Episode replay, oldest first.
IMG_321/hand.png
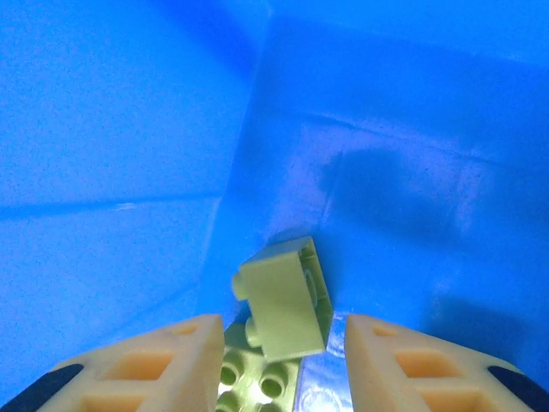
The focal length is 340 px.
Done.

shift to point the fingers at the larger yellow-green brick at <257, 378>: left by 0.9 cm, then down by 3.3 cm
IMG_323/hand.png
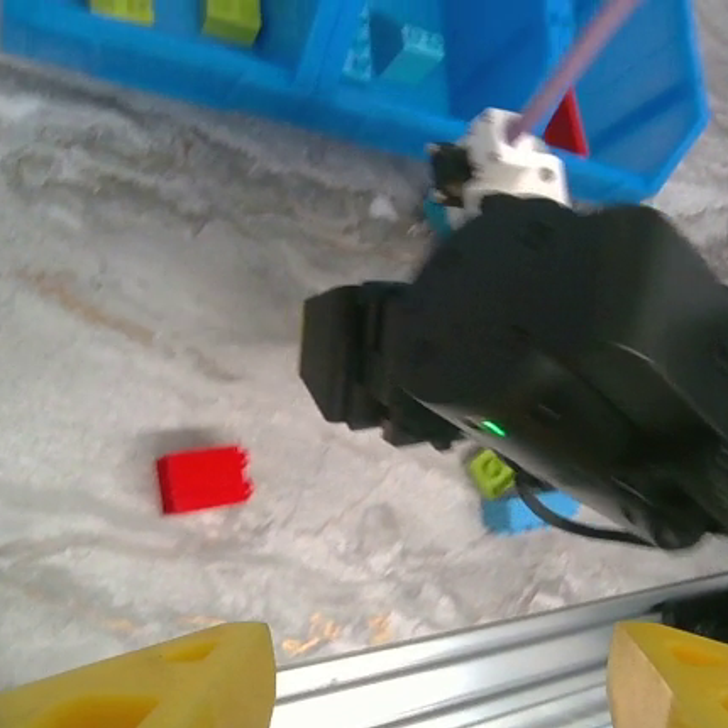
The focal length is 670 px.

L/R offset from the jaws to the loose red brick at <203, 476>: left by 12.1 cm
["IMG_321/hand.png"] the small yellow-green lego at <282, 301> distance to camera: 10.1 cm
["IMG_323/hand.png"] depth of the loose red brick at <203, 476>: 34.0 cm
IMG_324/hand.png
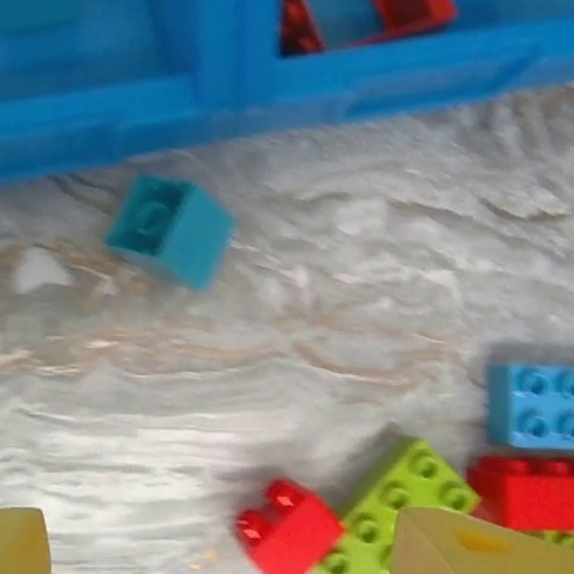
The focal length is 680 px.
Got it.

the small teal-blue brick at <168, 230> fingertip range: 15.9 cm
